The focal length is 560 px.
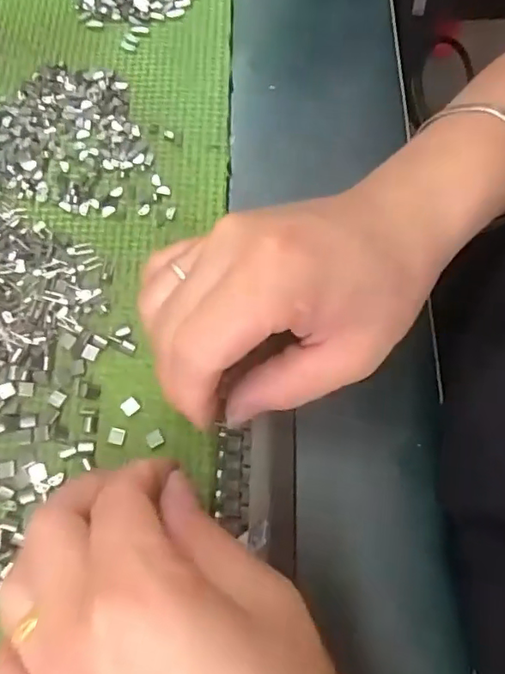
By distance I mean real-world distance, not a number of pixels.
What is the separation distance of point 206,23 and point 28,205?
0.465ft

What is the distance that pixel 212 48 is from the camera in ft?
0.963

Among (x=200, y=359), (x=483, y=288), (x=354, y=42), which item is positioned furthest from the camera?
(x=354, y=42)

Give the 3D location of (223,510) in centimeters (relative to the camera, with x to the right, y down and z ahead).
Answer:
(-1.1, 6.4, 21.9)

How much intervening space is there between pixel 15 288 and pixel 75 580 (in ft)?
0.461

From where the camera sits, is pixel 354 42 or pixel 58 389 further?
pixel 354 42

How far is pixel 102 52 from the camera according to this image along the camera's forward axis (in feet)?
0.966

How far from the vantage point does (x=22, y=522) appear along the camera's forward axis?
0.745 feet

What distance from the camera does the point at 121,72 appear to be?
28.8 cm

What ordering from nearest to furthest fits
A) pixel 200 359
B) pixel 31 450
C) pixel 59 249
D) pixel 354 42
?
pixel 200 359, pixel 31 450, pixel 59 249, pixel 354 42

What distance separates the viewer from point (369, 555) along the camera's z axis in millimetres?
239

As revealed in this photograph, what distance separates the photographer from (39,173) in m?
0.270

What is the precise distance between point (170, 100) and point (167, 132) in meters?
0.024

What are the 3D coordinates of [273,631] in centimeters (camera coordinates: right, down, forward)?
(0.5, 7.9, 16.2)

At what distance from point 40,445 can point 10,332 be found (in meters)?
0.052

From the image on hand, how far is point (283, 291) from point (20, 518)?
0.145m

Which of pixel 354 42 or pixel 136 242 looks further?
pixel 354 42

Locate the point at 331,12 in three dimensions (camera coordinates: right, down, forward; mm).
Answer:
(45, -185, 308)

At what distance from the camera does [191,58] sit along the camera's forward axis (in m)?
0.291

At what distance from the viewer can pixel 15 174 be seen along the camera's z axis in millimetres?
270

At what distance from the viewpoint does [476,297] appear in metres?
0.205

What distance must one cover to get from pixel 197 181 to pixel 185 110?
1.70 inches

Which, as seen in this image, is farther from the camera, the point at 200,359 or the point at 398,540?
the point at 398,540
